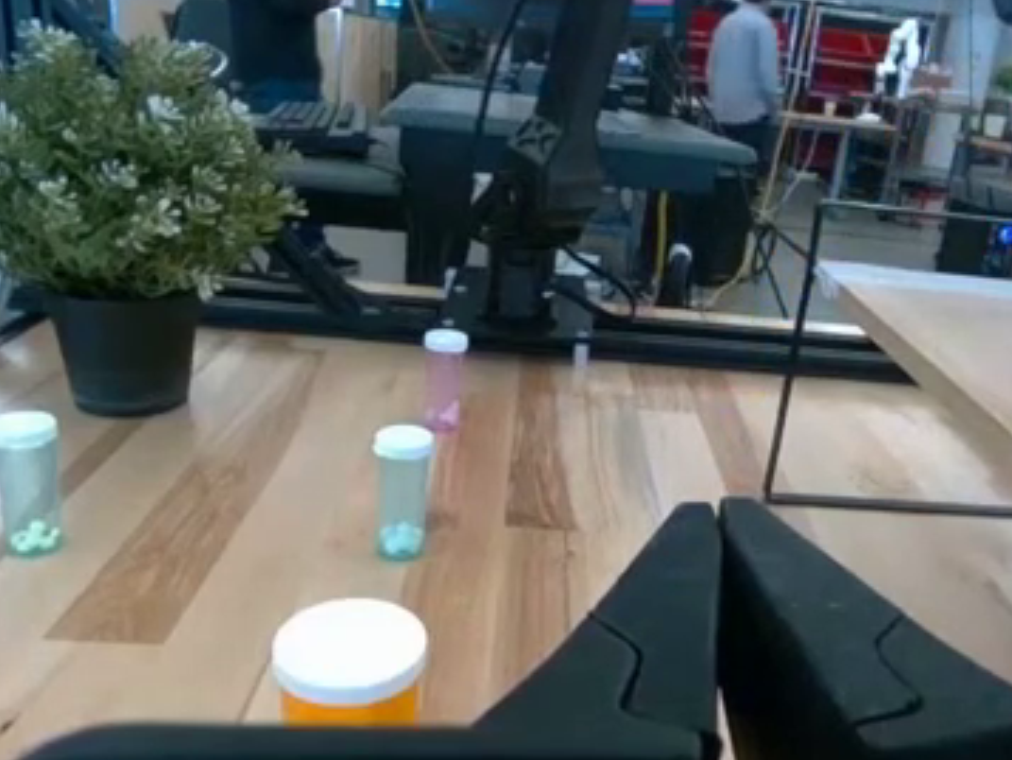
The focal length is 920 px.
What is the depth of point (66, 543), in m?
0.423
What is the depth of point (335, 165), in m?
1.132
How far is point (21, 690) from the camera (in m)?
0.333
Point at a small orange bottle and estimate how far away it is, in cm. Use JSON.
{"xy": [350, 647], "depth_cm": 27.3}
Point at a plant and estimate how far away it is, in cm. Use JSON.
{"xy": [111, 194], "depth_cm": 47.5}
